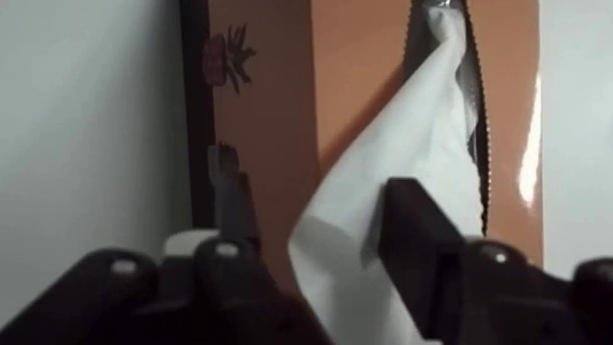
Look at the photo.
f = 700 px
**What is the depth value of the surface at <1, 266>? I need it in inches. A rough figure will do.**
12 inches

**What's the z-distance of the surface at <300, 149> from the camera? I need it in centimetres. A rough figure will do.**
27 centimetres

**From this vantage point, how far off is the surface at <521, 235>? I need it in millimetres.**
316 millimetres

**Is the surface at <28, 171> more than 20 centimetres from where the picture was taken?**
Yes

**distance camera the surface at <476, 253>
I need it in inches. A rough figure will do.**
5 inches

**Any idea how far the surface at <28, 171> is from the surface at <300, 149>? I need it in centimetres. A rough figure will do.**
14 centimetres

